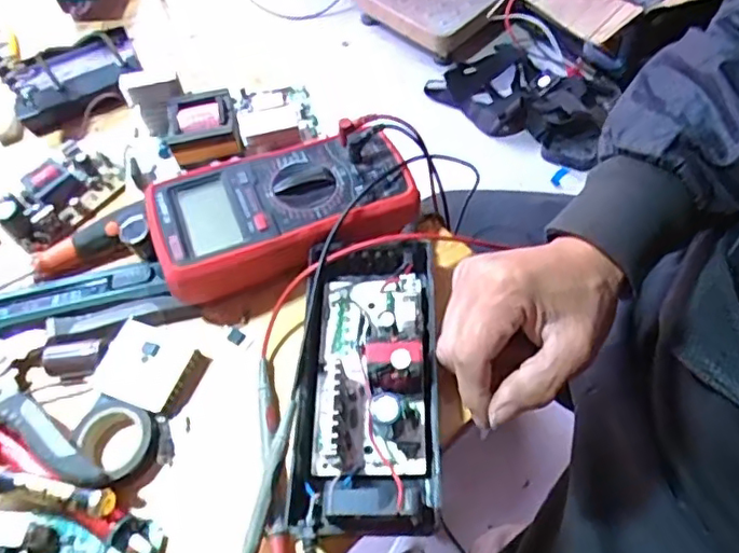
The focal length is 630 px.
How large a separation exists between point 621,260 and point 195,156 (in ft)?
1.051

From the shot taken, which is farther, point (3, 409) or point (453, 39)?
point (453, 39)

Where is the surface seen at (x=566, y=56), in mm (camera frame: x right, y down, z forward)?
(406, -452, 1241)

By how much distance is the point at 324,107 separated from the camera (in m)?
1.467

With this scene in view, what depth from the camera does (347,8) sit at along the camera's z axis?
1.454 m

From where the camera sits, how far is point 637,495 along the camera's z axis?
0.461m

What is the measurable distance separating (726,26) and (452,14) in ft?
3.164

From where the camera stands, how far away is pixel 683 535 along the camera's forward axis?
0.429m

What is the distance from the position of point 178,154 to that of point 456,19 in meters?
0.973

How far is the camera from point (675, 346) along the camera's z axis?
44.2cm

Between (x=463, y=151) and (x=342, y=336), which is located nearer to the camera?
(x=342, y=336)

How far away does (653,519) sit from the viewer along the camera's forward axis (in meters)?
0.445

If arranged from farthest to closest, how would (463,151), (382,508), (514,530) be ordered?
(463,151) > (514,530) > (382,508)

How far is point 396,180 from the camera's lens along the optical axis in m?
0.447

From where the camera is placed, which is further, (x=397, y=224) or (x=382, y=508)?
(x=397, y=224)

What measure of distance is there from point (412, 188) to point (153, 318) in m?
0.201

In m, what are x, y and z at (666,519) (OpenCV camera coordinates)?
(0.206, 0.167, 0.440)

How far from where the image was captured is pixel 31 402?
1.329ft

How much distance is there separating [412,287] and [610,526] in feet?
0.758

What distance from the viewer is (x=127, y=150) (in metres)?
0.525

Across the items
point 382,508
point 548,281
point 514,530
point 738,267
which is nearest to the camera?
point 382,508

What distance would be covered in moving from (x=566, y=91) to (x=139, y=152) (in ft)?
3.047

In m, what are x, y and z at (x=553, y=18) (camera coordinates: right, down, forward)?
(0.359, -0.502, 1.170)
